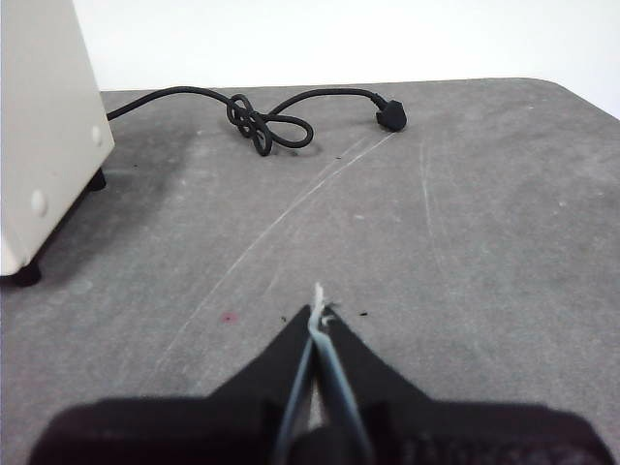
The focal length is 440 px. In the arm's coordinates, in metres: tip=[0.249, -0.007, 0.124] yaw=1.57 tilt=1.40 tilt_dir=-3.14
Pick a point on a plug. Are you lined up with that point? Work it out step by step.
Plug: pixel (392, 114)
Spot straight below the gripper: below the picture
Gap right in the picture ≈ 0.093 m
Gap up in the picture ≈ 0.430 m
Picture right, in the arm's axes = (cos(yaw), sin(yaw)) = (cos(1.57), sin(1.57)) = (0.001, 1.000)
Picture up, in the arm's axes = (-sin(yaw), cos(yaw)) = (-1.000, 0.001)
Move = gap right × picture right + gap up × picture up = 0.093 × (0.001, 1.000) + 0.430 × (-1.000, 0.001) = (-0.430, 0.093) m
Goal = tip + move = (0.249, -0.007) + (-0.430, 0.093) = (-0.181, 0.086) m
Length of the move = √((-0.430)² + 0.093²) = 0.440 m
Lined up (within 0.02 m)? 0.440 ≥ 0.02, so no
